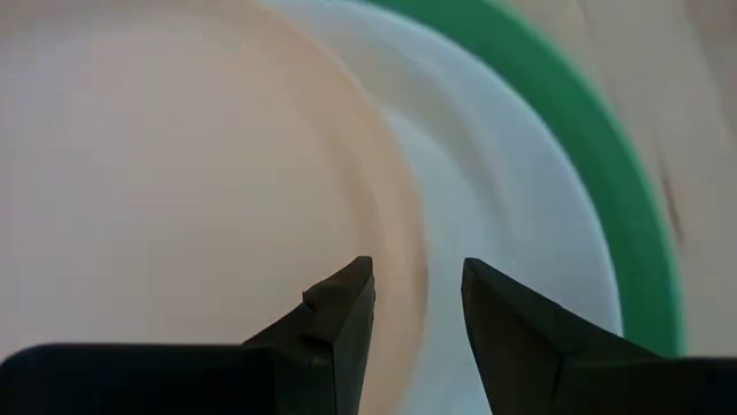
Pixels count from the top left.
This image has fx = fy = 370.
> To get my fingers lined up with the white plate at 495,231, which way and how far do I move sideways (meters)?
About 0.036 m right, I think.
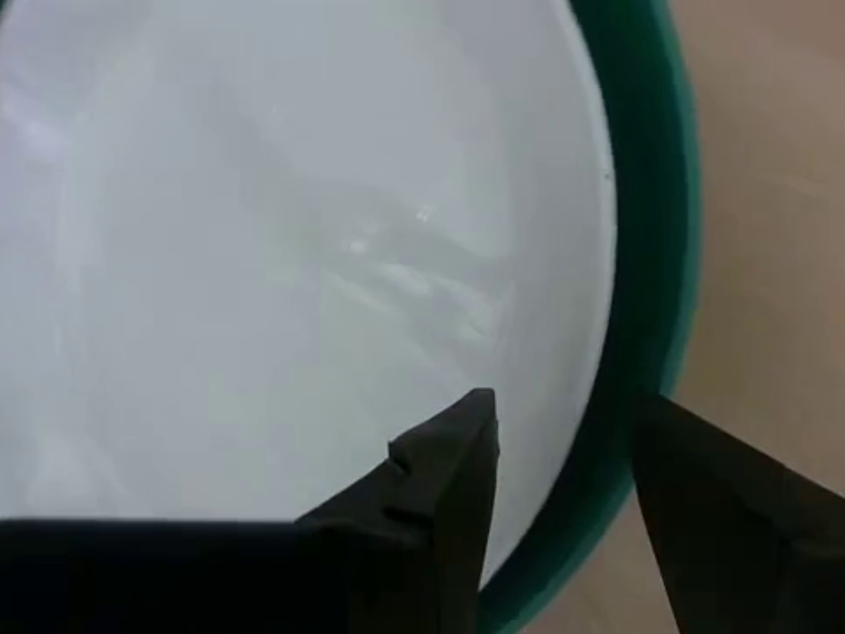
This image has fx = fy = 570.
> To get my fingers lined up with the teal-blue plate at 648,265, which way and how far do I move sideways (meters)?
About 0.023 m right, I think.
